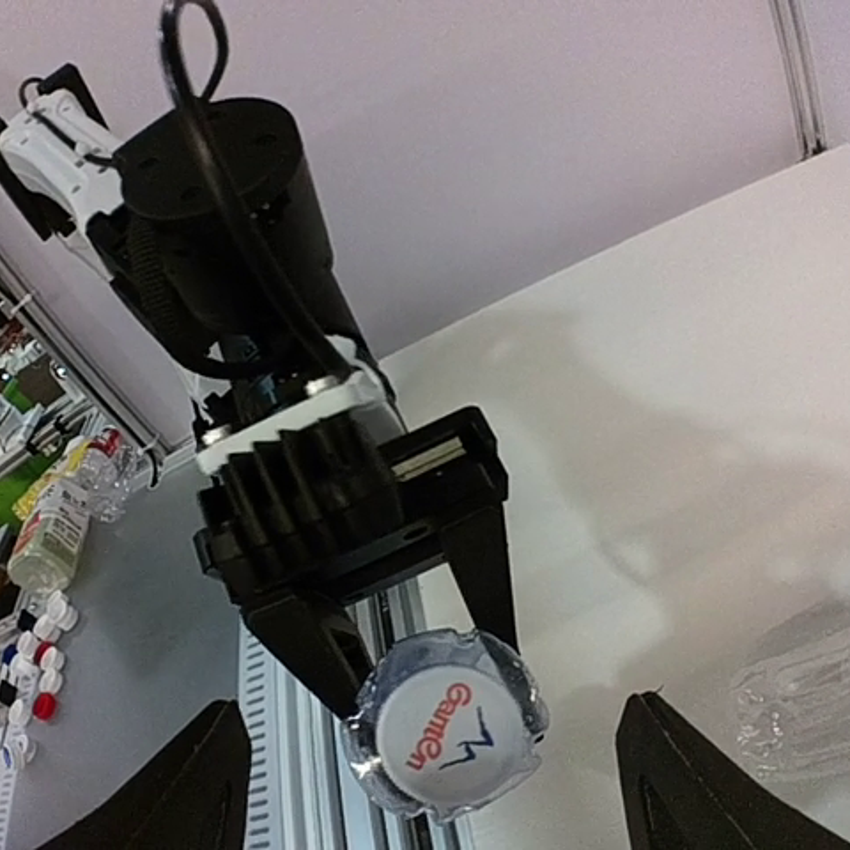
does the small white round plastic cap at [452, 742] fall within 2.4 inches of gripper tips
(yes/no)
yes

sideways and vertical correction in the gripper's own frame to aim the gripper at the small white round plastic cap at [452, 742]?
right 0.2 inches / down 0.8 inches

